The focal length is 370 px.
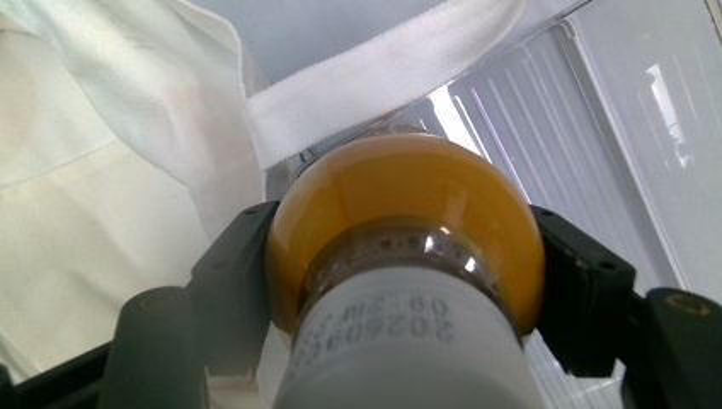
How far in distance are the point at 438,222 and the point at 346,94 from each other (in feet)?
0.210

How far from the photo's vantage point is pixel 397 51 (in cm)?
11.9

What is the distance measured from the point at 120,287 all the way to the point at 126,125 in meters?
0.130

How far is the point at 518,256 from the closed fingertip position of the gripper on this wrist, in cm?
4.3

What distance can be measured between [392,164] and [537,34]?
170mm

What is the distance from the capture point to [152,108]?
144 mm

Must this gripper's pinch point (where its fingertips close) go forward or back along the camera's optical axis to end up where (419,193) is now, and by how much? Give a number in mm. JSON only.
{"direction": "back", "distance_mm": 38}

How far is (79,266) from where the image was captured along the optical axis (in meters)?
0.231

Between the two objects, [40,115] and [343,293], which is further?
[40,115]

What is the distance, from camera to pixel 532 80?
20.2cm

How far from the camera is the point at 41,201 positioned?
223 millimetres

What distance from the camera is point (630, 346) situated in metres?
0.071

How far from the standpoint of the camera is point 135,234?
0.230 m

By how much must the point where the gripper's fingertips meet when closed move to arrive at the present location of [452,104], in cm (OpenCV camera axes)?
(4.2, -6.2, 9.3)

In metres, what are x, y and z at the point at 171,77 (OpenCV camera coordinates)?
(-0.074, -0.050, 0.145)

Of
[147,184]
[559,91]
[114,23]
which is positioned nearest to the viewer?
[114,23]

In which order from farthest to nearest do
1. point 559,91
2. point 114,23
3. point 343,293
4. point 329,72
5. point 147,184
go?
point 147,184 > point 559,91 > point 114,23 > point 329,72 > point 343,293

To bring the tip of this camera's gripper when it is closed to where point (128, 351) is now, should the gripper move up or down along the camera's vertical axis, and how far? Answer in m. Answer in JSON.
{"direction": "down", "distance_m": 0.016}

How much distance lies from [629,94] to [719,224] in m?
0.098

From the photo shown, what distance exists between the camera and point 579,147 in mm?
209

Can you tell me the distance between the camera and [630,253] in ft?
0.732

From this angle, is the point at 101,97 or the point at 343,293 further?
the point at 101,97

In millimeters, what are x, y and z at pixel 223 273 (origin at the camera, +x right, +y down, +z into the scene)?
(-27, 14, 74)

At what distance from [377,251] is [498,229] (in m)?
0.027

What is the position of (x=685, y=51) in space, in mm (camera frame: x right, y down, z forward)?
(174, -81, 197)

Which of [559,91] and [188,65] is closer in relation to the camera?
[188,65]
